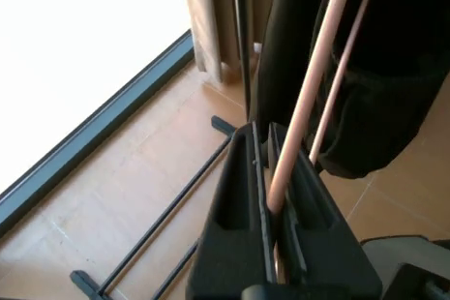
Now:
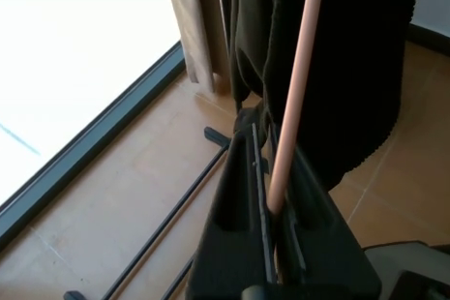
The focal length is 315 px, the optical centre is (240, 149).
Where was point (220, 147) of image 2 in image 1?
[226, 136]
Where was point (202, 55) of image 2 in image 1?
[211, 44]
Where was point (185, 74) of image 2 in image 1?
[193, 62]
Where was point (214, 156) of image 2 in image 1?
[220, 145]
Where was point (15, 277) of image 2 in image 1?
[22, 255]
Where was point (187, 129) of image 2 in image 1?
[194, 117]
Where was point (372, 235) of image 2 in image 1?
[373, 228]
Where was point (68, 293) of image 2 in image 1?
[74, 272]
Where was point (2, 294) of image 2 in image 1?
[10, 271]
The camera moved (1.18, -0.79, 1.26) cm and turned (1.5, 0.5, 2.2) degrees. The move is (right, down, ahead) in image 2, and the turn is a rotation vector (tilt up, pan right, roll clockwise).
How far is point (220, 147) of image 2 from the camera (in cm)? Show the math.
In image 1: (226, 136)
Lens distortion: small
With the camera's turn undone = (226, 136) rotated by (-1.5, -0.5, -2.2) degrees = (223, 145)
Parallax in x = 223 − 220 = 3 px, too small to triangulate
Depth ≈ 127.1 cm
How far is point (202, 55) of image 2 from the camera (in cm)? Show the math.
In image 1: (211, 44)
Lens distortion: small
With the camera's turn undone = (211, 44) rotated by (-1.5, -0.5, -2.2) degrees = (205, 54)
Parallax in x = 205 − 202 = 3 px, too small to triangulate
Depth ≈ 117.9 cm
